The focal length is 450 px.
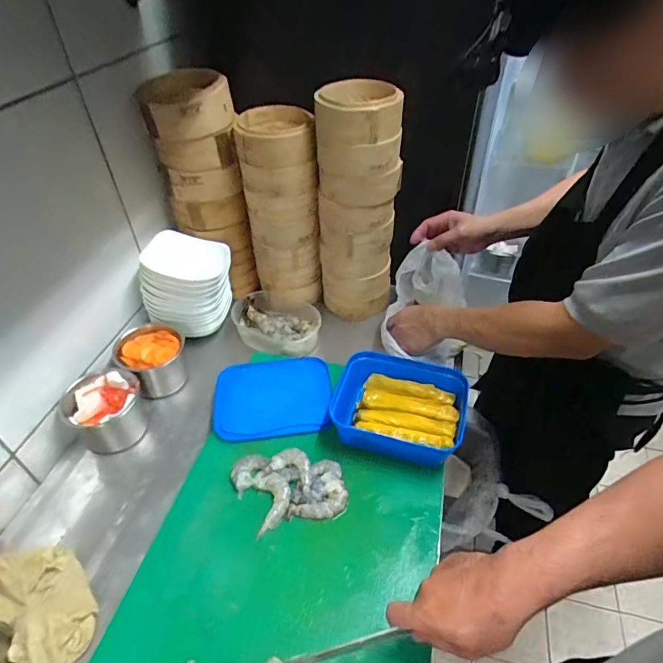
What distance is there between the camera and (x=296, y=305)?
100.0cm

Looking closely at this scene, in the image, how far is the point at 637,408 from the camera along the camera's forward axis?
2.509 feet

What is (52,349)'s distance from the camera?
86.0cm

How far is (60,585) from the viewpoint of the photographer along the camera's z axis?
0.578 m

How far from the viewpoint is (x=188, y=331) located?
92.8cm

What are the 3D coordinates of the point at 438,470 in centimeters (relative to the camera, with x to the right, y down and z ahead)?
(16.3, 21.3, 68.8)

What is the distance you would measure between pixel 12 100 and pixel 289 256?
515mm

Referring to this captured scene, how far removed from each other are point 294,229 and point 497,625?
71.7cm

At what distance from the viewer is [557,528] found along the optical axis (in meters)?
0.442

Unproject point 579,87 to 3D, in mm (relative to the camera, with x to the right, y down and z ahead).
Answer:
(411, -404, 745)

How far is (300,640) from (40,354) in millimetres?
680

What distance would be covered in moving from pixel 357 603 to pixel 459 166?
106.1cm

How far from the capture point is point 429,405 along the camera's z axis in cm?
73.4

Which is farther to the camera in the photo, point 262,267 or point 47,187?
point 262,267

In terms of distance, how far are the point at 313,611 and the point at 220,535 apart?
0.159m

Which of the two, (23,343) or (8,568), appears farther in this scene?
(23,343)

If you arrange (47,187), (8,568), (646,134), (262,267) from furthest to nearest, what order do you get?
1. (262,267)
2. (47,187)
3. (8,568)
4. (646,134)

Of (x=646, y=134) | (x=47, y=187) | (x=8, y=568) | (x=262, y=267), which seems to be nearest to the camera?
(x=646, y=134)

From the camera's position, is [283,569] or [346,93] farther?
[346,93]

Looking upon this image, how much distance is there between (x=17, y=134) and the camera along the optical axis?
71.9 centimetres

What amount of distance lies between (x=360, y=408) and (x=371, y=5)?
54.9 centimetres

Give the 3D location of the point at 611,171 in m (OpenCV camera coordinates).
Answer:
(0.395, -0.225, 0.637)

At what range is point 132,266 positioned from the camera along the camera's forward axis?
0.905 metres
